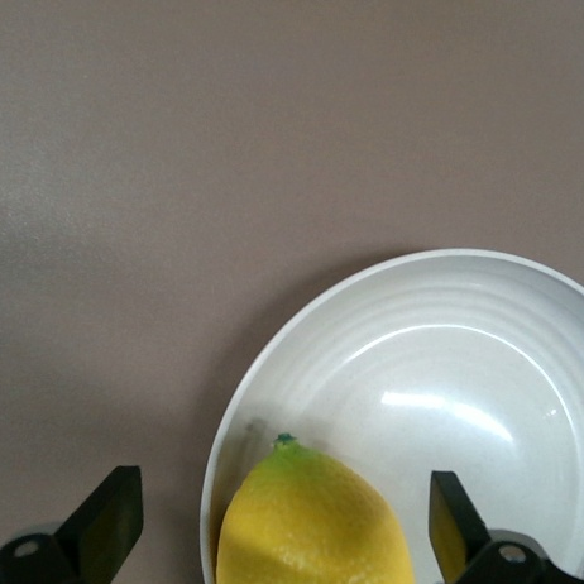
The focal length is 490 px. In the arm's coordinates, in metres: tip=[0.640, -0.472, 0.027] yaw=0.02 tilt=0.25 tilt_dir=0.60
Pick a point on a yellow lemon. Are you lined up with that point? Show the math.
Yellow lemon: at (314, 539)
Spot straight below the gripper: (286, 494)
Offset right in the image ≈ 0.003 m
Offset up in the image ≈ -0.004 m
Image right, in the arm's axes = (cos(yaw), sin(yaw)) = (cos(0.02), sin(0.02)) = (1.000, 0.020)
Image up, in the arm's axes = (-sin(yaw), cos(yaw)) = (-0.020, 1.000)
Move = offset right × image right + offset up × image up = 0.003 × (1.000, 0.020) + (-0.004) × (-0.020, 1.000) = (0.003, -0.004) m
Target = tip + move = (0.640, -0.472) + (0.003, -0.004) = (0.643, -0.476) m
Distance to move = √(0.003² + (-0.004)²) = 0.005 m
Lined up (within 0.02 m)? 0.005 < 0.02, so yes
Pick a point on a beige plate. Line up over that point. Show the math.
Beige plate: at (503, 379)
Spot straight below the gripper: (286, 494)
Offset right in the image ≈ 0.094 m
Offset up in the image ≈ 0.033 m
Image right, in the arm's axes = (cos(yaw), sin(yaw)) = (cos(0.02), sin(0.02)) = (1.000, 0.020)
Image up, in the arm's axes = (-sin(yaw), cos(yaw)) = (-0.020, 1.000)
Move = offset right × image right + offset up × image up = 0.094 × (1.000, 0.020) + 0.033 × (-0.020, 1.000) = (0.093, 0.035) m
Target = tip + move = (0.640, -0.472) + (0.093, 0.035) = (0.733, -0.437) m
Distance to move = √(0.093² + 0.035²) = 0.099 m
Lined up before the move (within 0.02 m)? 0.099 ≥ 0.02, so no
